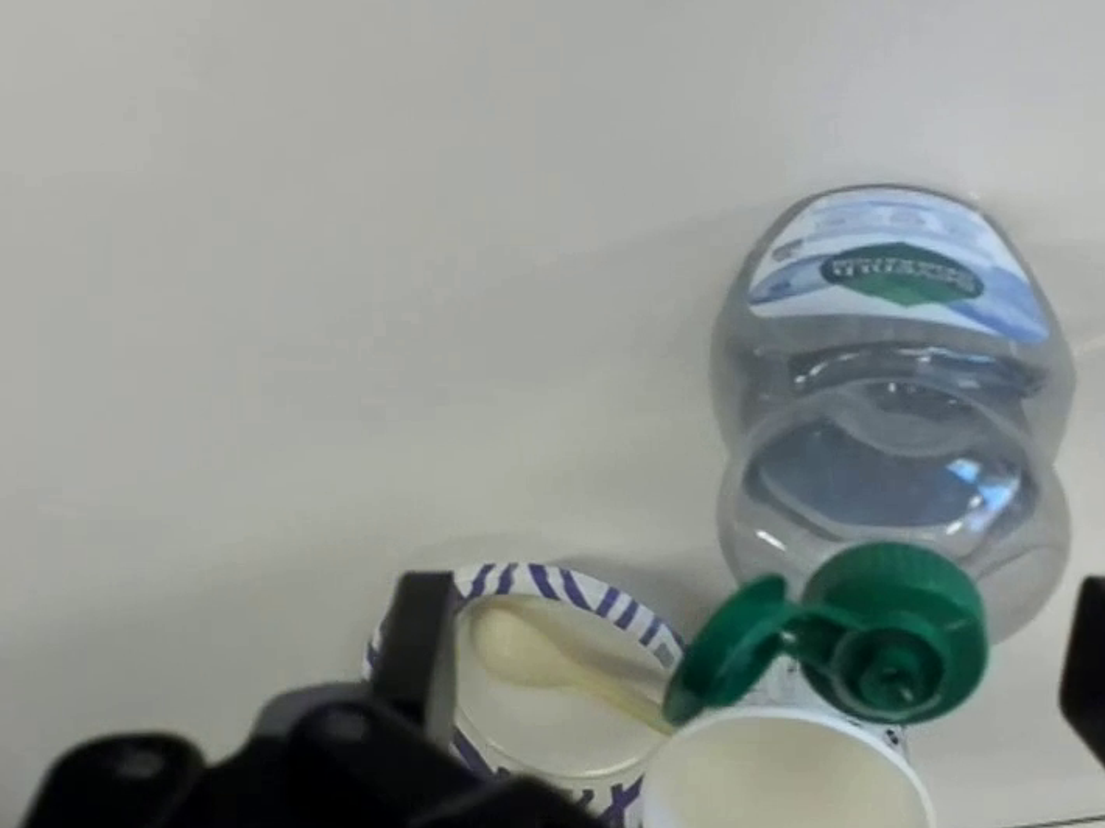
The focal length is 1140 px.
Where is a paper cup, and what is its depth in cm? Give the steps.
Pixel: (780, 785)
Edge pixels: (643, 777), (907, 762)
Span in pixels = sqrt((907 - 643)^2 + (777 - 762)^2) = 264 px
Real span ≈ 7.7 cm
Depth = focal length * real span / span in pixels = 1140 * 7.7 / 264 = 33.2 cm
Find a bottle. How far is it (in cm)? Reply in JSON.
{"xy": [891, 349], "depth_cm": 22.9}
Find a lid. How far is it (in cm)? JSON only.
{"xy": [878, 634], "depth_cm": 17.0}
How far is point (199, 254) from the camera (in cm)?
42.3
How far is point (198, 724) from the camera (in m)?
0.544
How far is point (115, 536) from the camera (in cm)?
49.9
